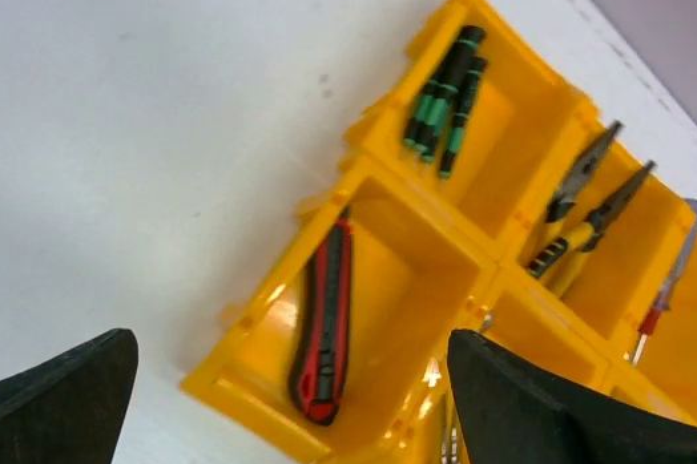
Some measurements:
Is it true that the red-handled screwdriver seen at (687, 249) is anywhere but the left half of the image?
yes

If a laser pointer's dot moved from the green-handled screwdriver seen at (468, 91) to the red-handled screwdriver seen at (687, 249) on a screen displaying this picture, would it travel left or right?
right

